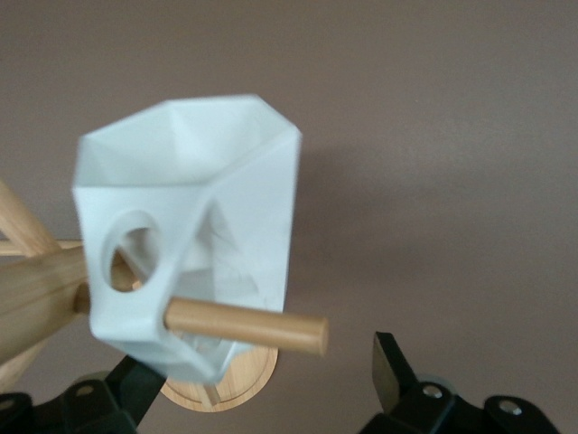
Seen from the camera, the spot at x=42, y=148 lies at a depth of 34.3 centimeters.
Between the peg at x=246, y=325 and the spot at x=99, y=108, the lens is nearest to the peg at x=246, y=325.
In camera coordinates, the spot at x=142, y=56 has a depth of 34.8 centimeters.
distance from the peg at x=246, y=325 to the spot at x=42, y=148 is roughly 35.4 centimeters
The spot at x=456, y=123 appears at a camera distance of 38.5 centimeters.
